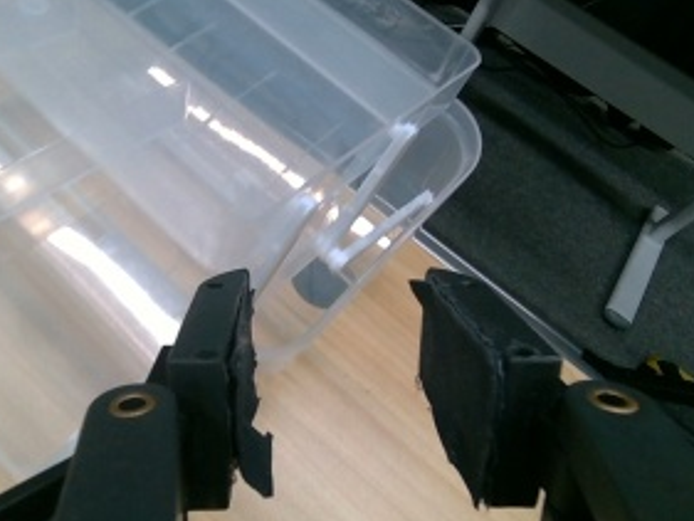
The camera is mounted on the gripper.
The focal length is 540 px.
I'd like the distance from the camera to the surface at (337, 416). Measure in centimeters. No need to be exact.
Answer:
about 33 cm
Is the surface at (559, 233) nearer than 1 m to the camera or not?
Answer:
no
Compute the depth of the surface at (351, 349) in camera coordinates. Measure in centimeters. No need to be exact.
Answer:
about 36 cm
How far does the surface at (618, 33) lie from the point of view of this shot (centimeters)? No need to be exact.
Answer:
about 140 cm
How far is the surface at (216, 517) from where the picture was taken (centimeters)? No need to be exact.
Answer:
about 28 cm
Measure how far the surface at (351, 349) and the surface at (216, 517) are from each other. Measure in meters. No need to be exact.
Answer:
about 0.14 m
